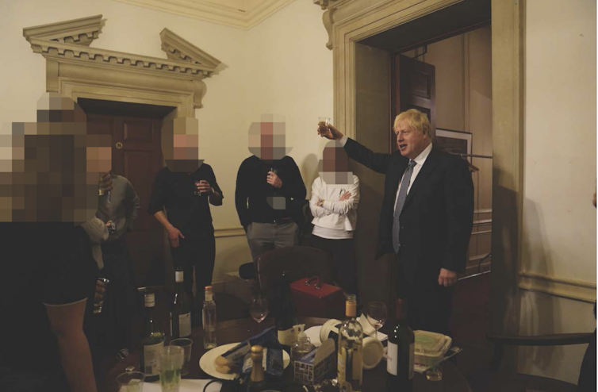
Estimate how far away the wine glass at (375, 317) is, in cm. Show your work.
Endpoints: (376, 301), (376, 333)
Physical size ≈ 11.6 cm
Size in the image = 333 - 301 = 32 px
Focal length ≈ 400 px
Distance from the camera = focal length · physical size / size in the image = 400 · 11.6 / 32 = 145.0 cm
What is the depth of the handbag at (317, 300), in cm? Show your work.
Endpoints: (292, 297), (345, 297)
Physical size ≈ 29.1 cm
Size in the image = 345 - 292 = 53 px
Distance from the camera = focal length · physical size / size in the image = 400 · 29.1 / 53 = 219.6 cm
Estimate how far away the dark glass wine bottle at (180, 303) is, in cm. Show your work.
Endpoints: (181, 268), (180, 338)
Physical size ≈ 27.7 cm
Size in the image = √((181 - 180)² + (338 - 268)²) = 70 px
Distance from the camera = focal length · physical size / size in the image = 400 · 27.7 / 70 = 158.3 cm
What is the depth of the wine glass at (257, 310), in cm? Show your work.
Endpoints: (263, 295), (258, 328)
Physical size ≈ 13.4 cm
Size in the image = √((263 - 258)² + (328 - 295)²) = 33 px
Distance from the camera = focal length · physical size / size in the image = 400 · 13.4 / 33 = 162.4 cm
